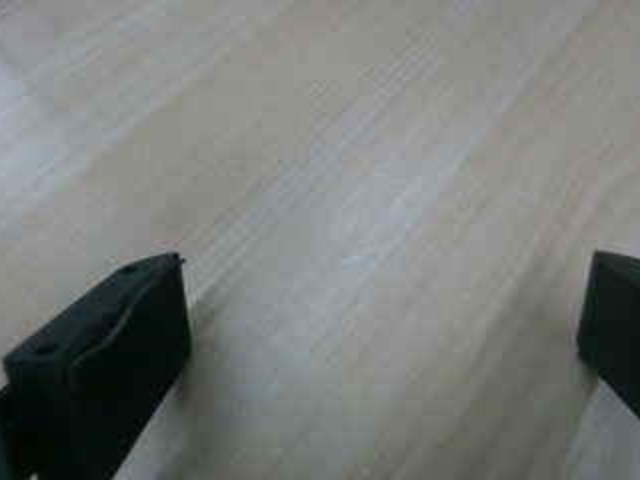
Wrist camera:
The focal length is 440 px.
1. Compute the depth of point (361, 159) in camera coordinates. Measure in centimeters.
13 centimeters.
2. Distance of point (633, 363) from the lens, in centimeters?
7 centimeters.
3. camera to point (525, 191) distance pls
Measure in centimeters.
12 centimeters.
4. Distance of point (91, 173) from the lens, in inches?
5 inches.
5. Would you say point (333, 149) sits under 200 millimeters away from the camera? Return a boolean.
True
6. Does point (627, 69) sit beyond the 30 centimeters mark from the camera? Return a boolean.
False
